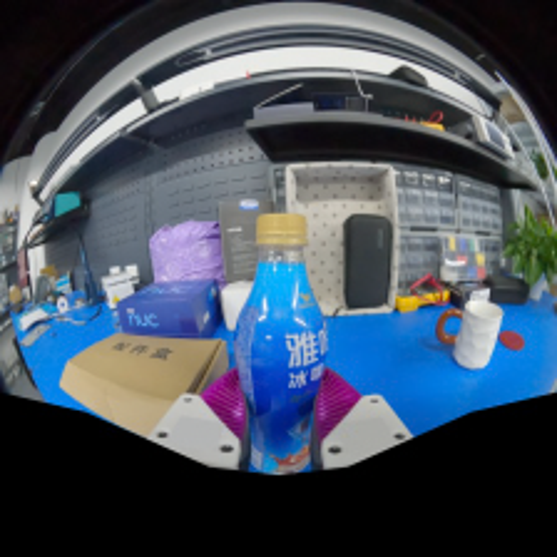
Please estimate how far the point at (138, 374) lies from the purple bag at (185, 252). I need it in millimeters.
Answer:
379 mm
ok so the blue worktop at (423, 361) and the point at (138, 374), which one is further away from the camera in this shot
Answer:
the blue worktop
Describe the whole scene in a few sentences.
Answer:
A gripper with magenta ribbed fingers holds a blue bottle with a gold-coloured cap over a blue workbench. Boxes sit on the left of the bench, and a white mug with a brown handle stands on the right. Behind them are a grey pegboard, shelves, clear storage drawers and a green plant.
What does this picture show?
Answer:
It shows a wide-angle view of a cluttered blue workbench, with a gripper holding a drink bottle in front.
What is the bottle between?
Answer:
The bottle is between the gripper's two magenta fingers.
